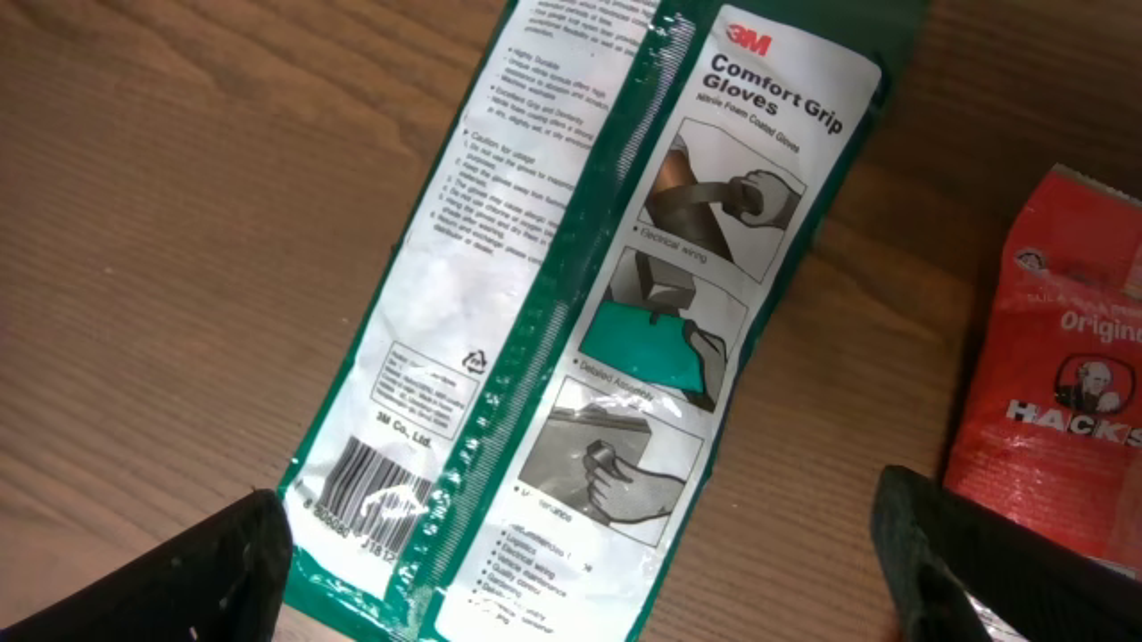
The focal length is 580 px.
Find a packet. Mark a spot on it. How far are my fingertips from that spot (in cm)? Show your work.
Where the fingertips would meet: at (564, 531), depth ~ 9.5 cm
Packet: at (496, 473), depth ~ 19.1 cm
Ahead = object depth - fingertip depth = 19.1 - 9.5 = 9.6 cm
Right of the fingertips ~ -2.2 cm
Down from the fingertips ~ 1.6 cm
Straight-line distance = sqrt(ahead**2 + right**2 + down**2) = sqrt(9.6**2 + (-2.2)**2 + 1.6**2) = 10.0 cm
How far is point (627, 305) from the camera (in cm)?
19.0
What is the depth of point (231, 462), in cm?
21.9
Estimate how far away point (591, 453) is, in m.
0.187
